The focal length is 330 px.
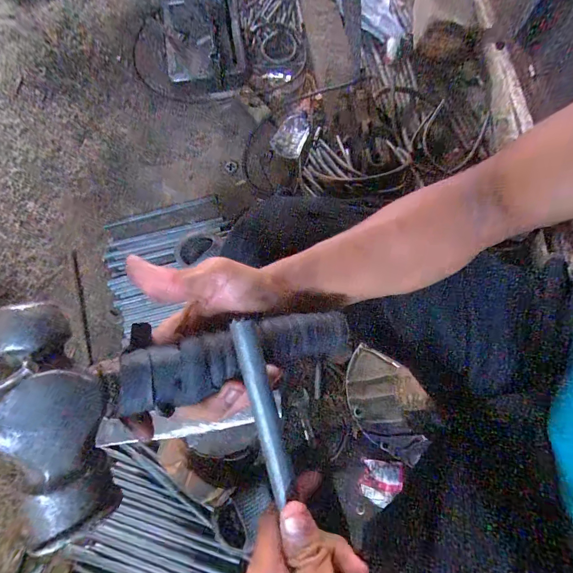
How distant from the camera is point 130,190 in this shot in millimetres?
1036

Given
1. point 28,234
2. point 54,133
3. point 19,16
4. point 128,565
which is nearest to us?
point 128,565

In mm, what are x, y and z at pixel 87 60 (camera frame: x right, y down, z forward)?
(-743, -841, 1238)

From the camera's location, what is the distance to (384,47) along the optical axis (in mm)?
1207

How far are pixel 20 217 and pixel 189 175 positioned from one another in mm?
535

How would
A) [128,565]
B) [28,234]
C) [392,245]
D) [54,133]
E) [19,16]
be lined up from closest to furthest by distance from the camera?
1. [392,245]
2. [128,565]
3. [28,234]
4. [54,133]
5. [19,16]

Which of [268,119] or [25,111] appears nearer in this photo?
[268,119]

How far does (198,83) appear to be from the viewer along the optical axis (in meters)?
1.11

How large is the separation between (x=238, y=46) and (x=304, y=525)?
4.734 ft

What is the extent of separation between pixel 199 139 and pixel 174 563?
1137 millimetres

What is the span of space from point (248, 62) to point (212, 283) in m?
1.29

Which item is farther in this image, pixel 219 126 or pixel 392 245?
pixel 219 126

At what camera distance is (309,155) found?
1.00 metres

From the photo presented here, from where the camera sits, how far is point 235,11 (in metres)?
1.18

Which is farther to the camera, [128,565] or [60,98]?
[60,98]

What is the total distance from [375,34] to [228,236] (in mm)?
931

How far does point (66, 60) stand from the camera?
121.0 centimetres

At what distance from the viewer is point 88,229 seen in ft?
3.28

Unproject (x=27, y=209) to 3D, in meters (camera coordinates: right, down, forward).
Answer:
(-0.803, -0.239, 1.029)

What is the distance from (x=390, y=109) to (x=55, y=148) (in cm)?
110.0

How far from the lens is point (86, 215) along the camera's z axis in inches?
40.11

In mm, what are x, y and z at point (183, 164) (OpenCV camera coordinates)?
(-324, -384, 1042)

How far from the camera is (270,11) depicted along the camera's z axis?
124.1 centimetres
